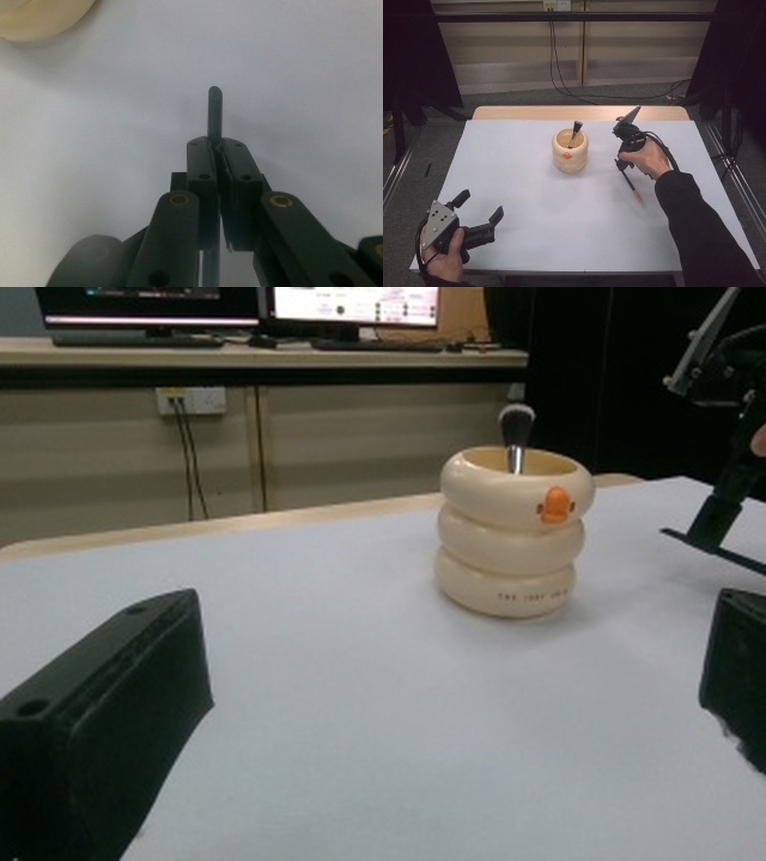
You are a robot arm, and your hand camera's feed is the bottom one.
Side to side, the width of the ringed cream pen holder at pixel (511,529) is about 94 millimetres.
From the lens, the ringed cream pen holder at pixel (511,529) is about 322 millimetres away.
